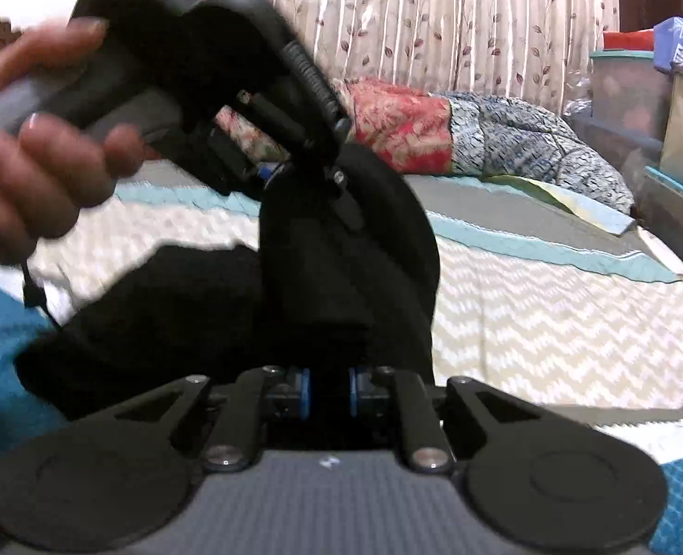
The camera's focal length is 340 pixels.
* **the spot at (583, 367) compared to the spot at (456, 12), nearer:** The spot at (583, 367).
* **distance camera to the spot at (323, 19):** 111.9 cm.
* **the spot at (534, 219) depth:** 58.3 cm.
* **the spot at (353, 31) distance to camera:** 114.6 cm.
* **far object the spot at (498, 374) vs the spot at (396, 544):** The spot at (498, 374).
